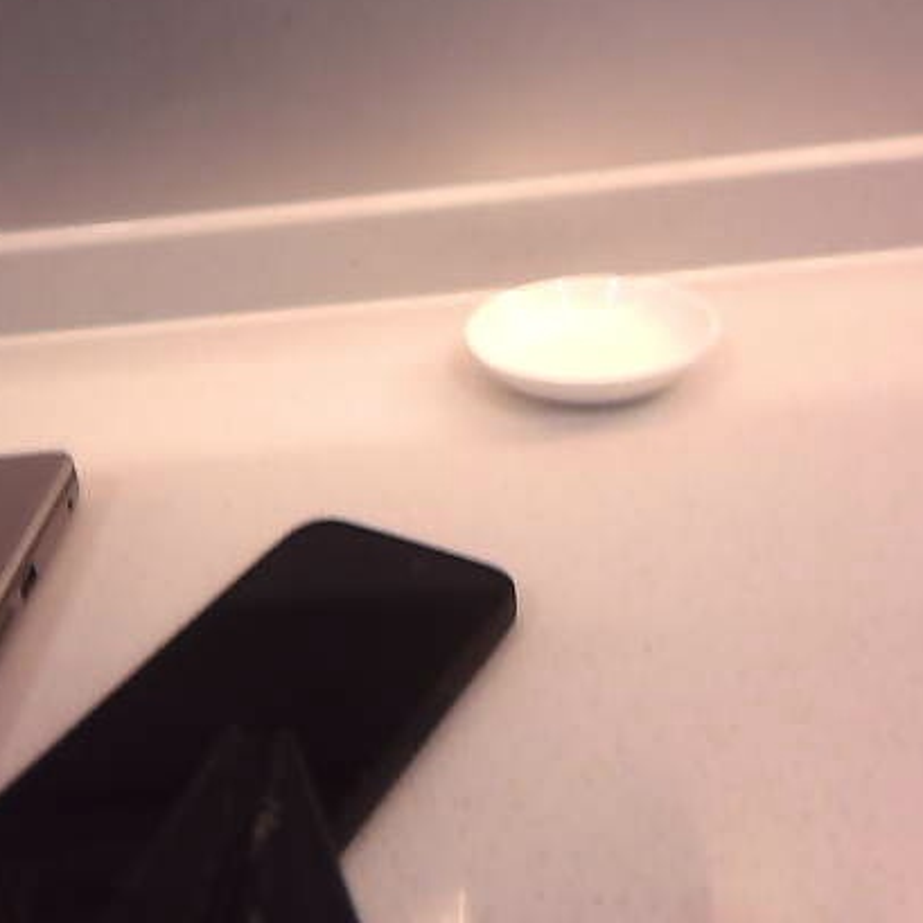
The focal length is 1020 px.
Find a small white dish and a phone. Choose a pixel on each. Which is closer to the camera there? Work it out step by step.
Small white dish: at (574, 337), depth ≈ 44.7 cm
Phone: at (348, 639), depth ≈ 28.5 cm
Depths: 28.5 < 44.7
Answer: phone
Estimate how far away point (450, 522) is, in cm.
34.8
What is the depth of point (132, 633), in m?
0.315
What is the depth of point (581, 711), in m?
0.266
